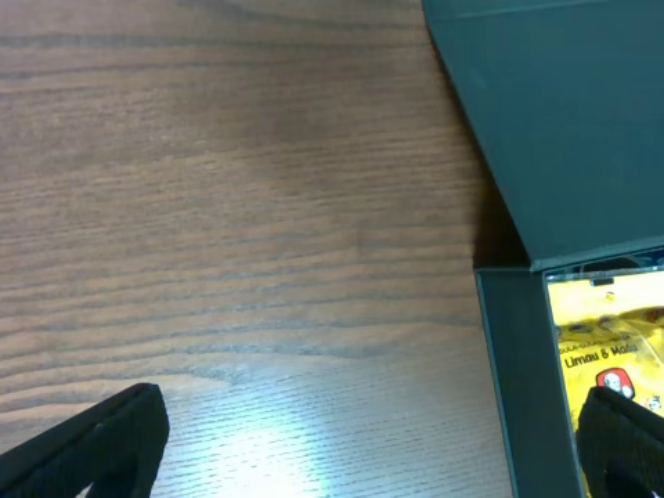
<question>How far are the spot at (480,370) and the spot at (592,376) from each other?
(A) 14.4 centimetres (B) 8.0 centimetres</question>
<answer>(B)</answer>
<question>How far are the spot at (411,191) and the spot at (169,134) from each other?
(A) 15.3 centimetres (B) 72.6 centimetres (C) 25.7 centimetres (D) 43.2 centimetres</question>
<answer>(A)</answer>
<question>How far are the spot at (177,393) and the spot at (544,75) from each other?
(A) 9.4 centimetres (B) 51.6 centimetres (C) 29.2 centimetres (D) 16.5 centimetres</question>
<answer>(C)</answer>
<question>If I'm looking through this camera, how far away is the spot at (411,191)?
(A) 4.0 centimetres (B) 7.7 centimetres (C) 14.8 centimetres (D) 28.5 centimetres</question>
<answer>(D)</answer>
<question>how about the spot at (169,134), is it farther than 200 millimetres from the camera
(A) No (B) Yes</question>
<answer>(B)</answer>
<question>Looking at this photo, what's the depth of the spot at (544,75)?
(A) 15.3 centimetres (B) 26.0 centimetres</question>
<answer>(B)</answer>
